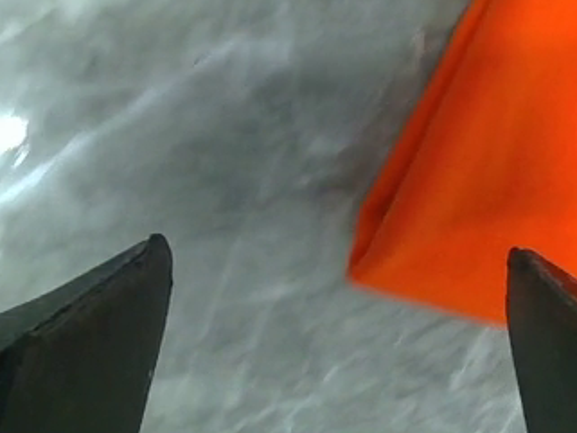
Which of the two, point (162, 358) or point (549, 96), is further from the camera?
point (162, 358)

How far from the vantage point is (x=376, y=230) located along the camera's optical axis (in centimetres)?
18.9

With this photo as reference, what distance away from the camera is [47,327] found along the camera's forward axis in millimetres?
101

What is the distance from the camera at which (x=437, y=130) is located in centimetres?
17.5

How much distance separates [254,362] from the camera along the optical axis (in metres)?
0.21

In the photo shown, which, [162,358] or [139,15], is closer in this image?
[139,15]

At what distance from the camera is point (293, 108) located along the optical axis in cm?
17.8

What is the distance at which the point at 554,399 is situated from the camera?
4.25 inches

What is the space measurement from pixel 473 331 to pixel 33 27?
0.15m

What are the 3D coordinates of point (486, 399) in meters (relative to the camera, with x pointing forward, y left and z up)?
(0.236, -0.067, -0.062)

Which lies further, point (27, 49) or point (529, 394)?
point (27, 49)

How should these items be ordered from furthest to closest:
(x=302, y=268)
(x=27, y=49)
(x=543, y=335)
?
(x=302, y=268) > (x=27, y=49) > (x=543, y=335)

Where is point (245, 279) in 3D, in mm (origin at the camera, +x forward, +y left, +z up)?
(197, 11, -17)

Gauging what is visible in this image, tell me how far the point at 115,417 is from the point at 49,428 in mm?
25

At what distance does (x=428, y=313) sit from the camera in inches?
8.47

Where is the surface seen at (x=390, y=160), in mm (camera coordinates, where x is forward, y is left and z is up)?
(189, -28, 15)

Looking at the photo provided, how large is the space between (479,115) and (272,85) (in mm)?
53

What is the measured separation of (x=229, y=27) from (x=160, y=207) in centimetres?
4.9

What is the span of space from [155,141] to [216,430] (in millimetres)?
93

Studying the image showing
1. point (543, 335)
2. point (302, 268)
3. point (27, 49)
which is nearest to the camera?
point (543, 335)

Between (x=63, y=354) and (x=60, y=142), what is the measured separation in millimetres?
81

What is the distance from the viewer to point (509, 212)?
0.18 m

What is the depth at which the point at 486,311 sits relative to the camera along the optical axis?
199 mm
